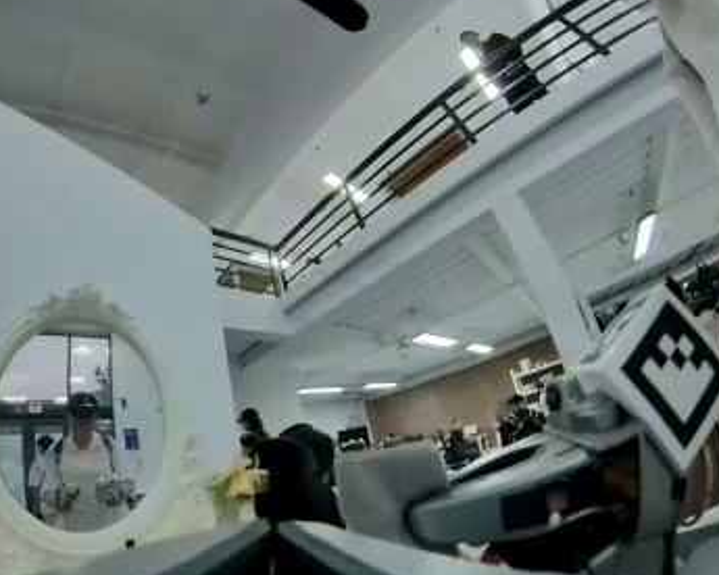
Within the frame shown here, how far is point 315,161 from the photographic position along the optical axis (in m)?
4.481

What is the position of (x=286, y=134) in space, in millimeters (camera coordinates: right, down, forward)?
(-875, -2061, 4078)

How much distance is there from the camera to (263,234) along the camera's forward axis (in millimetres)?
4654

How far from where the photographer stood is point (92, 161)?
37.22 inches

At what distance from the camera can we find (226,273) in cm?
338.1

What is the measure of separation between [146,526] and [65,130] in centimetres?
538.2

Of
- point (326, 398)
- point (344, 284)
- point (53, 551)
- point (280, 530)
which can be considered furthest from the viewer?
point (326, 398)

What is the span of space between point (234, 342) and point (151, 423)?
2.880 meters

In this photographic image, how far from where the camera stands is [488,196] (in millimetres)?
2455

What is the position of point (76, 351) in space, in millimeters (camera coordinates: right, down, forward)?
(-740, 131, 605)

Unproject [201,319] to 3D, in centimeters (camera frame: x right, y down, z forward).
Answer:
(-52.9, 9.3, 96.7)

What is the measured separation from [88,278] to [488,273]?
12.942 feet

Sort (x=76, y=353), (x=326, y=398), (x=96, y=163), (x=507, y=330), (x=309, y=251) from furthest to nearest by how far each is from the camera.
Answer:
(x=507, y=330) > (x=326, y=398) > (x=309, y=251) > (x=96, y=163) > (x=76, y=353)

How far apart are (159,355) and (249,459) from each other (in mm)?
414

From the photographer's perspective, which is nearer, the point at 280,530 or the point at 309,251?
the point at 280,530

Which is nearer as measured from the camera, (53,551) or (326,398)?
(53,551)

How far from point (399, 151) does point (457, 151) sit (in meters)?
0.701

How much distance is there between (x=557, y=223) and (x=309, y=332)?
8.985 ft

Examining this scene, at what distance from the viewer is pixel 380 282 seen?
3.023m

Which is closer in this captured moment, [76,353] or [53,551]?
[53,551]

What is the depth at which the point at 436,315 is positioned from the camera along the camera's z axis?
4678 millimetres

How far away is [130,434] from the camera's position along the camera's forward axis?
0.612 meters

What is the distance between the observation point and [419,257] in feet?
9.221
